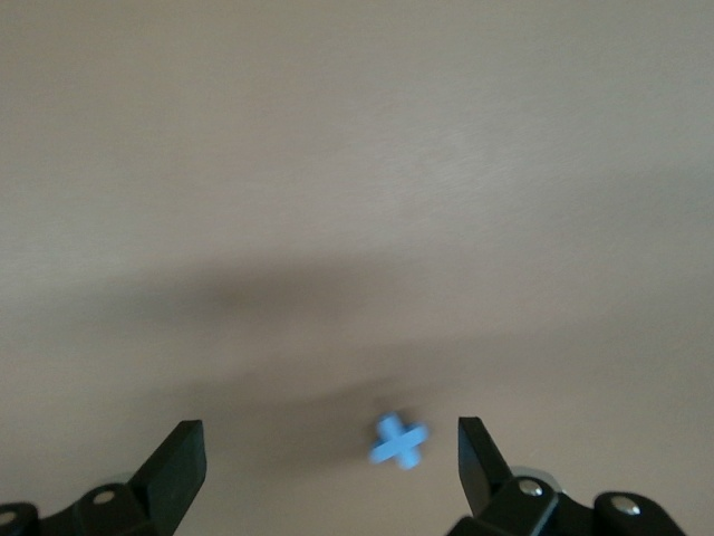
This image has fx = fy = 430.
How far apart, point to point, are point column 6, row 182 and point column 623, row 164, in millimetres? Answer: About 309 millimetres.
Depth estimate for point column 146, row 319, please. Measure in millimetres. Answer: About 220 millimetres.
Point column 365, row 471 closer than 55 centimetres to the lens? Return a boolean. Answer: True
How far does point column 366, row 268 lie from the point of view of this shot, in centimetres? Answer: About 22.0 centimetres.
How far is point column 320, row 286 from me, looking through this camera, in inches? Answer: About 8.7 inches.
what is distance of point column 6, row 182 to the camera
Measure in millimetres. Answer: About 213 millimetres.
